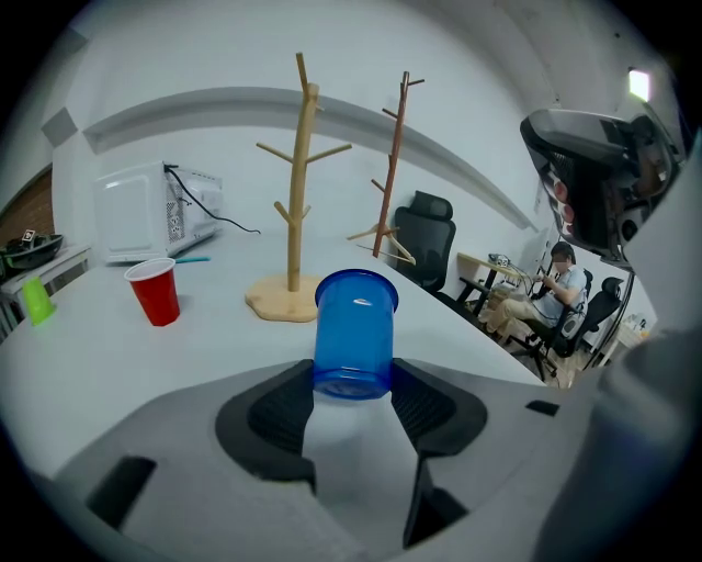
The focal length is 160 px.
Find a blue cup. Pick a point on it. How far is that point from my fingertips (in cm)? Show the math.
Where the fingertips would meet: at (362, 355), depth: about 11.0 cm
Blue cup: at (357, 301), depth: about 10.2 cm
Forward = object depth - fingertip depth = 10.2 - 11.0 = -0.8 cm
Right of the fingertips: about -0.4 cm
Down from the fingertips: about -4.0 cm
Total distance = sqrt(forward^2 + right^2 + down^2) = sqrt((-0.8)^2 + (-0.4)^2 + (-4.0)^2) = 4.1 cm
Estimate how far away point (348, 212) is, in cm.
100.0
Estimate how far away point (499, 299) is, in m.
2.010
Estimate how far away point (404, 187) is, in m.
1.048
